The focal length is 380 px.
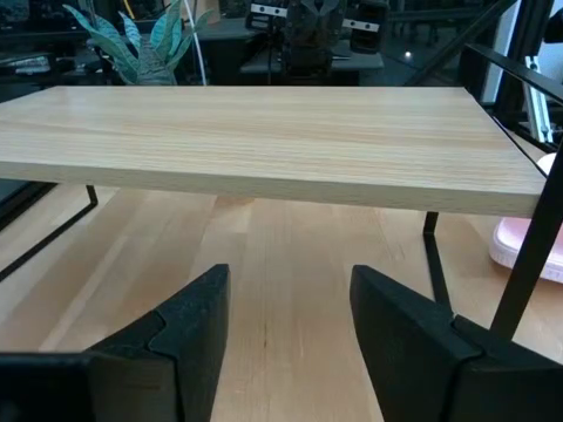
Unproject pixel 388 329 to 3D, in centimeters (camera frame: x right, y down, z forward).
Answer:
(2.3, 2.5, 8.2)

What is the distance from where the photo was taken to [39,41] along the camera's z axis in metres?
2.51

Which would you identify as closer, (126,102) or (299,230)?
(126,102)

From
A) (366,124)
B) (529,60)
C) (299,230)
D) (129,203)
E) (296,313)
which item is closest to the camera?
(366,124)

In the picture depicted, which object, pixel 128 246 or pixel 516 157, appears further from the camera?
pixel 128 246

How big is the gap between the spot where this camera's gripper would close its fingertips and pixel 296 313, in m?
0.20

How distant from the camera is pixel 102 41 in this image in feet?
1.80

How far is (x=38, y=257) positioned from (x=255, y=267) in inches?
9.00

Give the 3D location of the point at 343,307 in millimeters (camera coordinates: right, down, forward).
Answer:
(49, 78, 310)

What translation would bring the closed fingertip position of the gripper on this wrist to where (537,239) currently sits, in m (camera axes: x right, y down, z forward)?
(0.107, -0.008, 0.059)

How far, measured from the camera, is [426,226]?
0.41 m

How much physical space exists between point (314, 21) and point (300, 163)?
1.129 ft

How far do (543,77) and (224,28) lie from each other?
3.270 ft

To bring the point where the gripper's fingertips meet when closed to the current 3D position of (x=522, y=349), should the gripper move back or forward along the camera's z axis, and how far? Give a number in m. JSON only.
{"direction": "back", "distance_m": 0.046}

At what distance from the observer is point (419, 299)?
0.270 ft

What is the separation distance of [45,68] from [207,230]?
218.8 cm

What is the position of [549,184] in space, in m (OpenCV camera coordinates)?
(0.108, -0.011, 0.159)

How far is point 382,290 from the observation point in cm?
8.7

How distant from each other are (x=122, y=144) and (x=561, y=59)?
1.03 metres

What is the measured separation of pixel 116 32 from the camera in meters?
0.57

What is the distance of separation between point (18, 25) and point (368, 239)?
3229 millimetres

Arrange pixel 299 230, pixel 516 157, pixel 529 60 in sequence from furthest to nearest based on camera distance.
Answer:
pixel 529 60, pixel 299 230, pixel 516 157

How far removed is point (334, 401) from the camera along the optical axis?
0.24 meters

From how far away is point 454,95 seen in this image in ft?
0.99

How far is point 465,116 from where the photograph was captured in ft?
0.84

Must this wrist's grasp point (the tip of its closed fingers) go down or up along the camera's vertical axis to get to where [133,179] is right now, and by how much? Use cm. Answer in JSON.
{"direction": "up", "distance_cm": 3.6}
